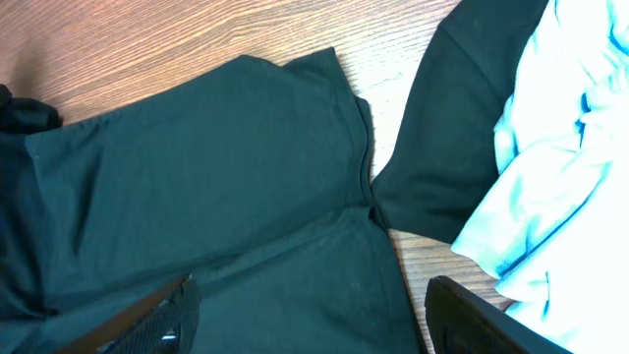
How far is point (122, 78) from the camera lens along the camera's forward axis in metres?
0.366

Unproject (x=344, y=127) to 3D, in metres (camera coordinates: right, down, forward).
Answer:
(0.030, -0.044, 0.288)

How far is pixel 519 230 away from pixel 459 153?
7.1 centimetres

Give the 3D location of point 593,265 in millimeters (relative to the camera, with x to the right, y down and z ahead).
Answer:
(190, 60, 213)

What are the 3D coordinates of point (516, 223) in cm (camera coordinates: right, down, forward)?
(14.9, 3.5, 23.0)

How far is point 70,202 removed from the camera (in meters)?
0.380

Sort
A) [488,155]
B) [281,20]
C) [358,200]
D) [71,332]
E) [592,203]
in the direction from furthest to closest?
[71,332]
[281,20]
[358,200]
[488,155]
[592,203]

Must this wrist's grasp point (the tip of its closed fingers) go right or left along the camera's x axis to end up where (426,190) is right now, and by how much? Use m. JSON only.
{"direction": "right", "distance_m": 0.095}

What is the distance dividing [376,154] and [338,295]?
131 millimetres

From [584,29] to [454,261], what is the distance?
0.628 ft

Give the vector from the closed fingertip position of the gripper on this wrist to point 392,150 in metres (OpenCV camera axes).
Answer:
(0.069, -0.056, 0.177)

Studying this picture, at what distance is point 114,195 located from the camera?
0.369 m

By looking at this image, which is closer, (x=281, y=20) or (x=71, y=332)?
(x=281, y=20)

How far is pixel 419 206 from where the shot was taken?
0.264 m

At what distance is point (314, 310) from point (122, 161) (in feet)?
0.888

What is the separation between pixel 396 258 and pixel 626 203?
0.158m

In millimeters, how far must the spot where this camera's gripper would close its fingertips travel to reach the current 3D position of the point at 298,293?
220

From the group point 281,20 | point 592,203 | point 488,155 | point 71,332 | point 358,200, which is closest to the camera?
point 592,203

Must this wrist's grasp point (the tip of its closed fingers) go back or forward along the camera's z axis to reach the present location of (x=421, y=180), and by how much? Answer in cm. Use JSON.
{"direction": "forward", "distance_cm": 16.9}

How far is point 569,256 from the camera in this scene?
0.694ft

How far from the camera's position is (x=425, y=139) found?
263mm

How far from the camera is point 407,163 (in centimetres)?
26.7

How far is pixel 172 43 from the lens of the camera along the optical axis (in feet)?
1.132

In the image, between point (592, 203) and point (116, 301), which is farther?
point (116, 301)

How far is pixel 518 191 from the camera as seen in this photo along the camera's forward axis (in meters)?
0.227

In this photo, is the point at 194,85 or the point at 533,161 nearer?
the point at 533,161

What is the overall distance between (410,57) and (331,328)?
9.85 inches
